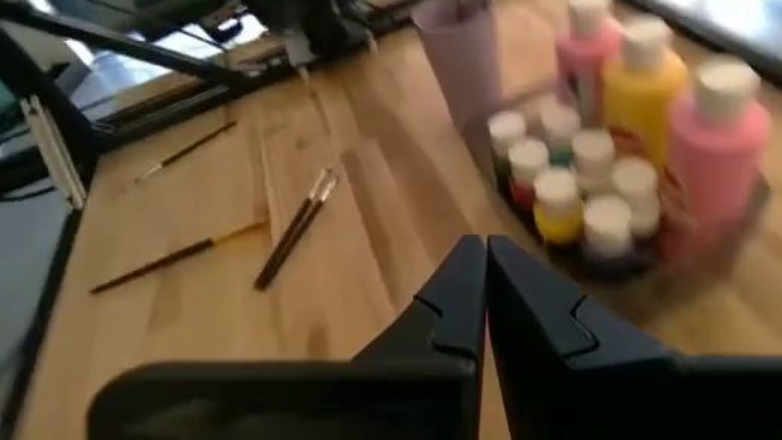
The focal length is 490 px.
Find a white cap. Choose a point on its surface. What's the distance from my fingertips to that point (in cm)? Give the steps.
Where the fingertips would meet: at (491, 250), depth: about 10.9 cm
White cap: at (728, 79), depth: about 24.3 cm
Ahead = object depth - fingertip depth = 24.3 - 10.9 = 13.4 cm
Right of the fingertips: about 13.1 cm
Down from the fingertips: about -6.2 cm
Distance = sqrt(ahead^2 + right^2 + down^2) = sqrt(13.4^2 + 13.1^2 + (-6.2)^2) = 19.7 cm
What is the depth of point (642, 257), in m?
0.291
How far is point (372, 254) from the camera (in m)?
0.435
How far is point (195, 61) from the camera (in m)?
0.655
